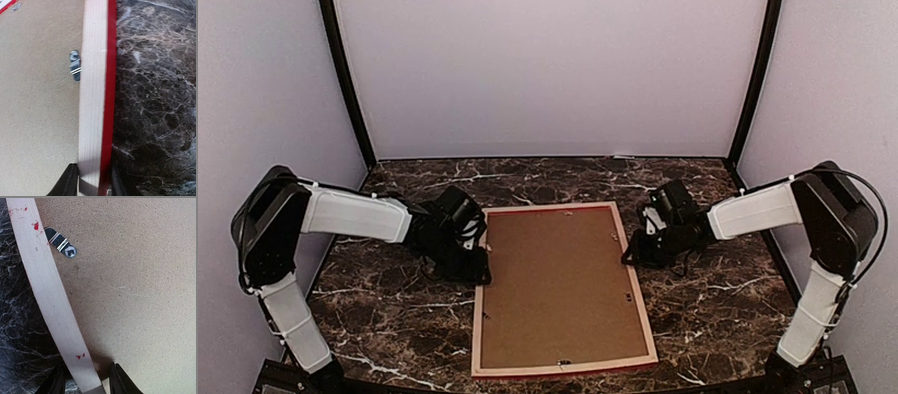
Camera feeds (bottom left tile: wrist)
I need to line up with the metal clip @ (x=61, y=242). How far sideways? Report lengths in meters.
From here, 0.017 meters to the left.
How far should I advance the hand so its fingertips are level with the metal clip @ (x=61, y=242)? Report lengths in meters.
The metal clip @ (x=61, y=242) is 0.026 meters ahead.
